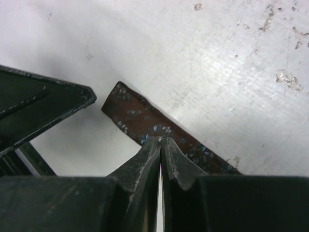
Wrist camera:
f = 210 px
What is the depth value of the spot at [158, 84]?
I'd estimate 203 mm.
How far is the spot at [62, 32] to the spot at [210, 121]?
About 206 mm apart.
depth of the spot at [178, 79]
194 mm or so.
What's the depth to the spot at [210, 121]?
Looks like 182 mm.
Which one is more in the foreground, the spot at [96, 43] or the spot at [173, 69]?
Should be the spot at [173, 69].
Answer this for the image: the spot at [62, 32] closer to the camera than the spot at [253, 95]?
No
